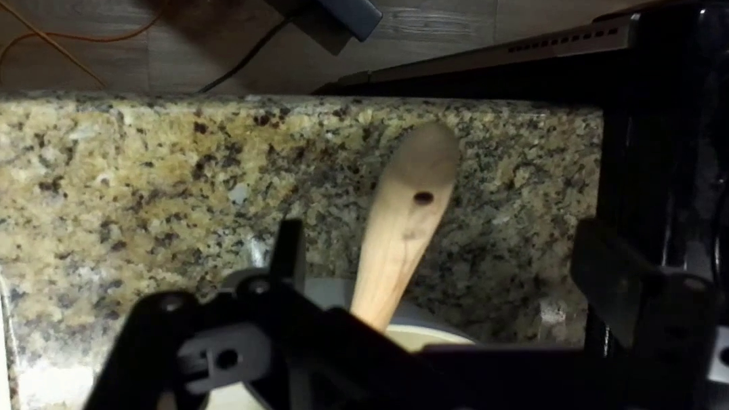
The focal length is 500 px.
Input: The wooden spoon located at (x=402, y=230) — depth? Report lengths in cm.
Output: 15.5 cm
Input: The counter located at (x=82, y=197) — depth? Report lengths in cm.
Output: 27.6 cm
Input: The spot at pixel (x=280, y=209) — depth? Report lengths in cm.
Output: 31.1 cm
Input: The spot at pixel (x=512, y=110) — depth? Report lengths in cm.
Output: 34.9 cm
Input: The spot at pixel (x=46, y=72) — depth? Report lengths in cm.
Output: 98.8 cm
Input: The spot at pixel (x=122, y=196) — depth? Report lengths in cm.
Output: 28.2 cm
